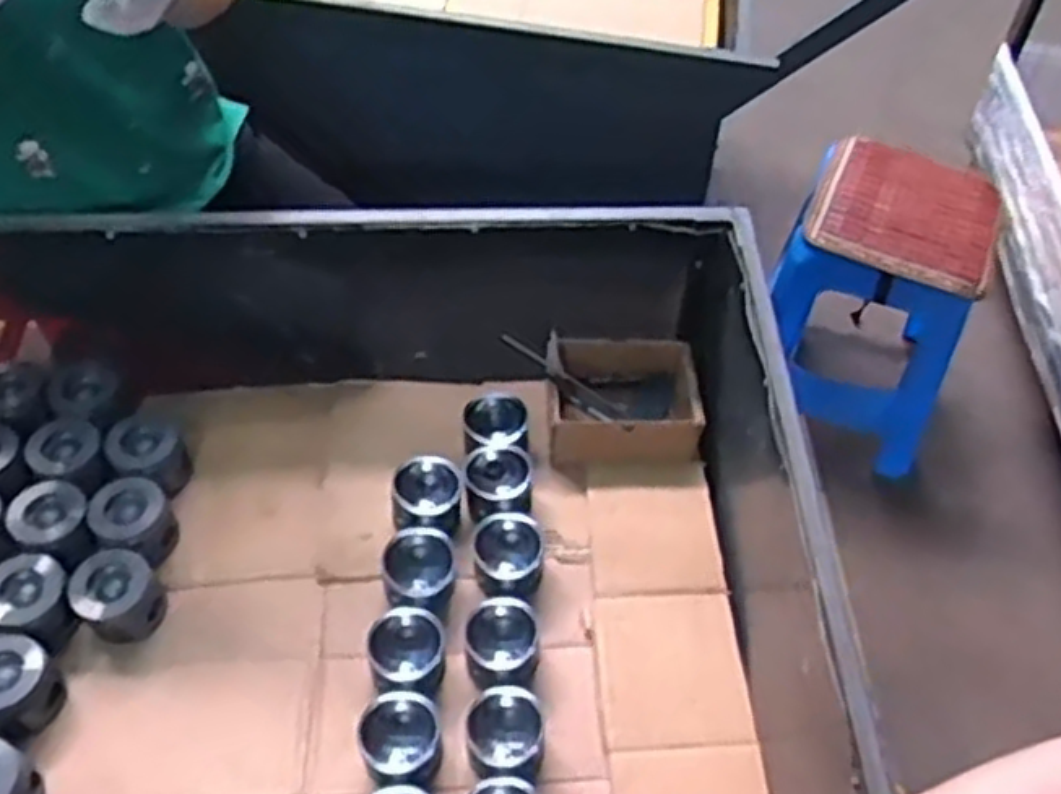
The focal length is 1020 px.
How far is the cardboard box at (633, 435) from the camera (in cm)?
140.6
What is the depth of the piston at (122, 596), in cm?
120.4
